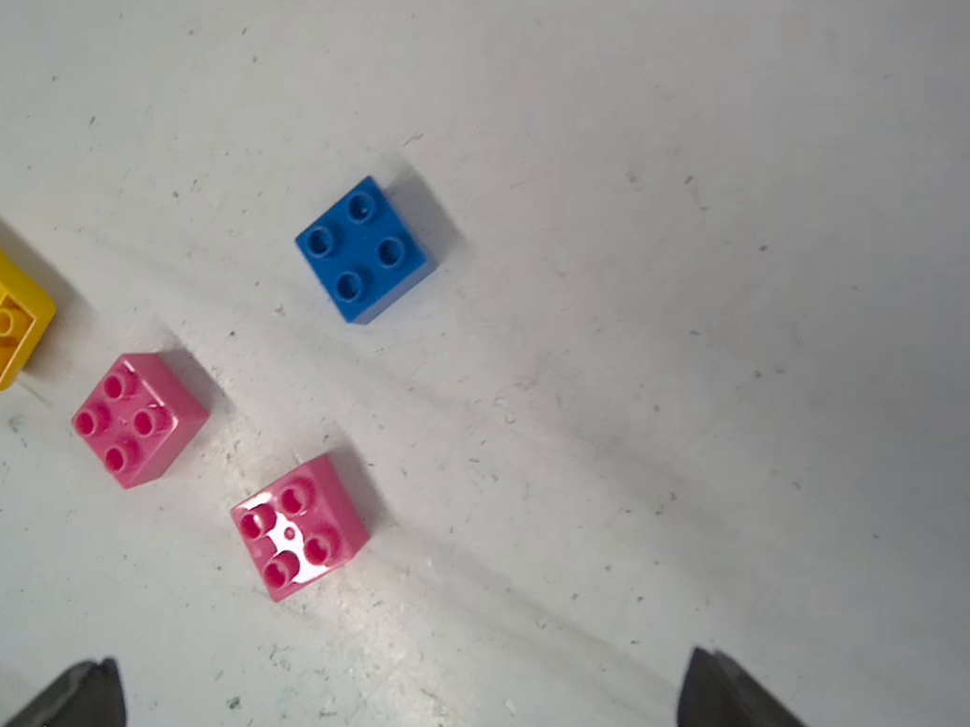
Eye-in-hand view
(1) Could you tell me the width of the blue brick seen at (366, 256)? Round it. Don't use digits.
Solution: Three centimetres
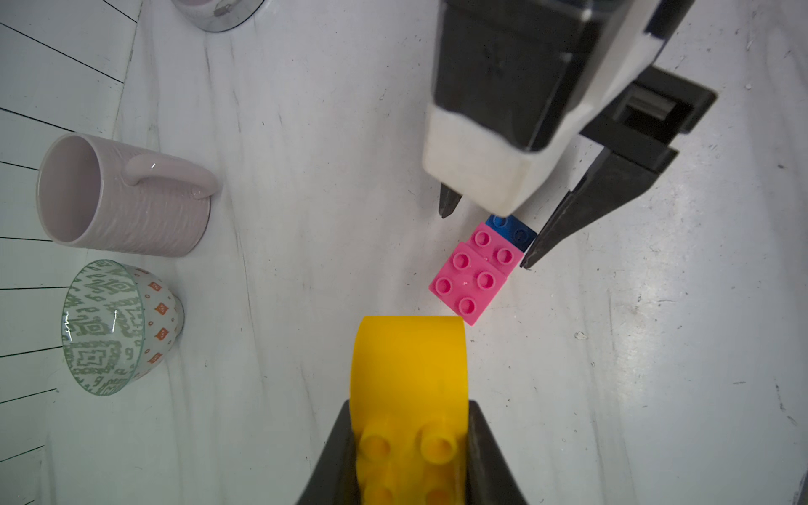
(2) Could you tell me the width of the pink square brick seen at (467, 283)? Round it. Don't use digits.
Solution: Three centimetres
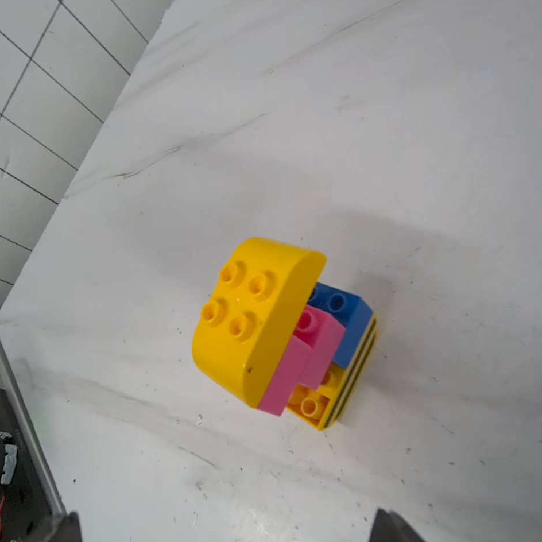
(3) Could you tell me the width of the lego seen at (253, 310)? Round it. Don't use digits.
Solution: Four centimetres
